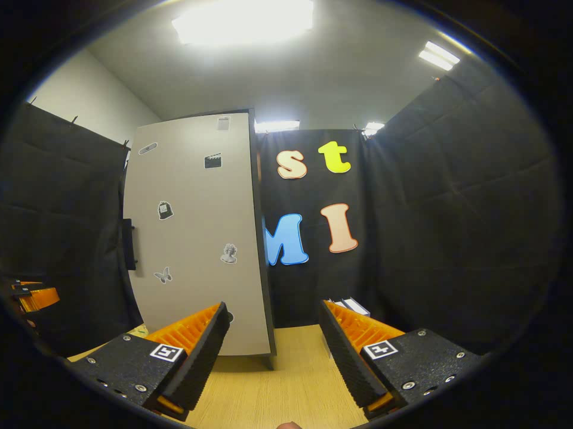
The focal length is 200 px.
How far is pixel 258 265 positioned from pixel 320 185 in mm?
757

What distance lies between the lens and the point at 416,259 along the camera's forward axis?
69.3 centimetres

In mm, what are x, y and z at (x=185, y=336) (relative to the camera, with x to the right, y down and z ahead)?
(-59, 84, 80)

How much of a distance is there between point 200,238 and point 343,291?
2.614ft

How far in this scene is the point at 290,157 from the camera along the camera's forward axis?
3.637 ft

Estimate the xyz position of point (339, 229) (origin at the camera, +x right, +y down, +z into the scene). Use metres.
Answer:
(0.282, 0.089, 0.975)

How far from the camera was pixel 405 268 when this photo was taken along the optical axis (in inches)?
29.26

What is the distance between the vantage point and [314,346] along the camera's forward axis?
54.4 cm

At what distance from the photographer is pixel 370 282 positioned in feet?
2.909

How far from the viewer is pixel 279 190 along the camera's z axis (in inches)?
40.66

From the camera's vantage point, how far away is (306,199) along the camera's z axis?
102.4 cm

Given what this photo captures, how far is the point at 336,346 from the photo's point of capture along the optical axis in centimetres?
9.1

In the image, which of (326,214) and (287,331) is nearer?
(287,331)

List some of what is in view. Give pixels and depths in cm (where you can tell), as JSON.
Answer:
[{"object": "light wooden table", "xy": [282, 386]}, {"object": "door", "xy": [196, 238], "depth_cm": 38.1}, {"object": "handle", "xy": [129, 244]}]

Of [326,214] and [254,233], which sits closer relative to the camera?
[254,233]

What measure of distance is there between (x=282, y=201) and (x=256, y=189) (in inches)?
22.71

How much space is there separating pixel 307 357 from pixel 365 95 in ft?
9.445

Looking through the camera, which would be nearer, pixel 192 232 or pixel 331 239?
pixel 192 232
